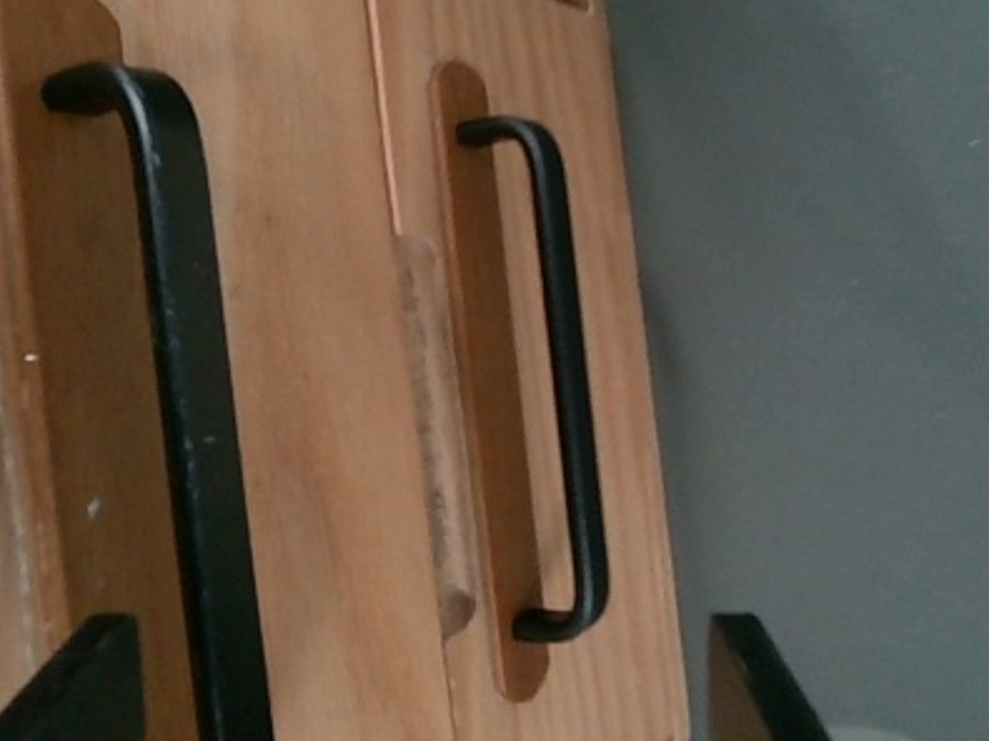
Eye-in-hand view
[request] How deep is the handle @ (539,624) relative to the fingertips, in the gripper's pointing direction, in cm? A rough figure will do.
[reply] 15 cm more.
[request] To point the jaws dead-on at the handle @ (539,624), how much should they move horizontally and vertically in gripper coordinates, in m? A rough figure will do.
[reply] It's 0.03 m right and 0.07 m down in the gripper's frame.
